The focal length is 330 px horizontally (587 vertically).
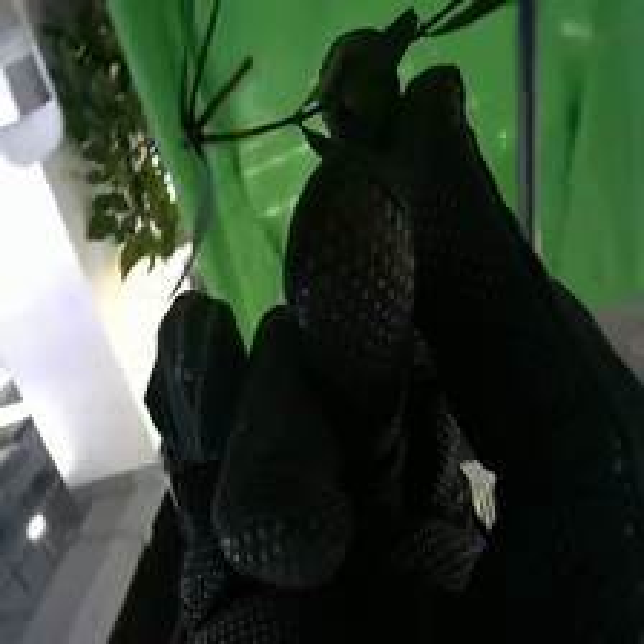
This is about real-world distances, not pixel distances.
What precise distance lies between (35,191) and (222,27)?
210.7 centimetres

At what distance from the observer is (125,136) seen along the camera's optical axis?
2.58m

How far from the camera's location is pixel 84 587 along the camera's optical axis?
269.6 cm

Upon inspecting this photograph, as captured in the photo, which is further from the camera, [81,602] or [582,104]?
[81,602]

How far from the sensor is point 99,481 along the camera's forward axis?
3.12m

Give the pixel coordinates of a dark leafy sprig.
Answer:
(401, 33)

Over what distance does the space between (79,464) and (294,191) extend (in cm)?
300.0

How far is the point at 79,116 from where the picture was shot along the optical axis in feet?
7.83

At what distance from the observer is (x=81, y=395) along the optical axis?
2827 millimetres

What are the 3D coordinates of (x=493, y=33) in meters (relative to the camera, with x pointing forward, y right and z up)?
(1.038, 0.542, 0.520)

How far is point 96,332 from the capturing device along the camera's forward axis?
8.719 feet

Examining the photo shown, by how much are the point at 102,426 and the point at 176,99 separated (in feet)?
8.02

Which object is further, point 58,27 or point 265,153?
point 58,27

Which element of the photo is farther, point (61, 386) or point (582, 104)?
point (61, 386)

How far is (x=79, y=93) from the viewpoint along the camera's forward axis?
234.3cm

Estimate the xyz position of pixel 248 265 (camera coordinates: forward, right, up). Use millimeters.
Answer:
(1404, -330, 131)

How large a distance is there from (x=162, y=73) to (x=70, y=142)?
70.02 inches

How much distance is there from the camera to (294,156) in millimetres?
1277
